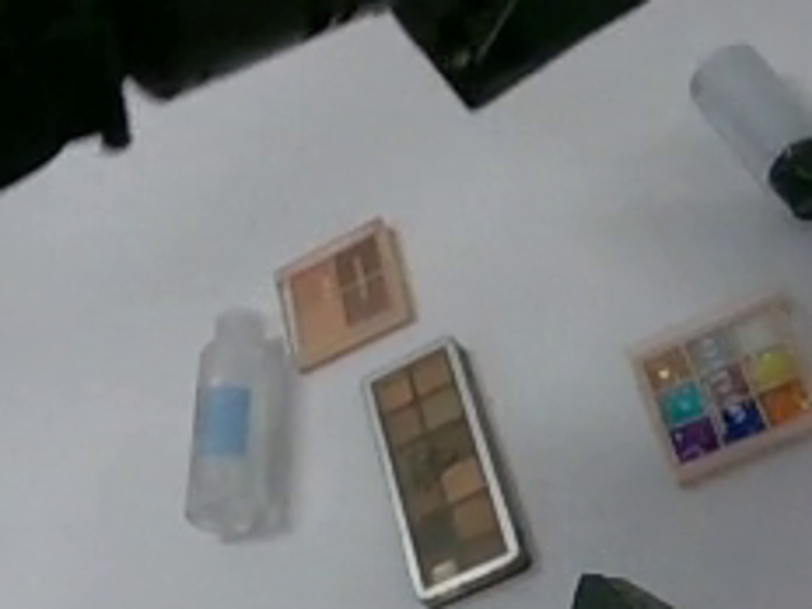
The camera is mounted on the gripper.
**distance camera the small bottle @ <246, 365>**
about 709mm

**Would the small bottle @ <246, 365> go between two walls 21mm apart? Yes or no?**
no

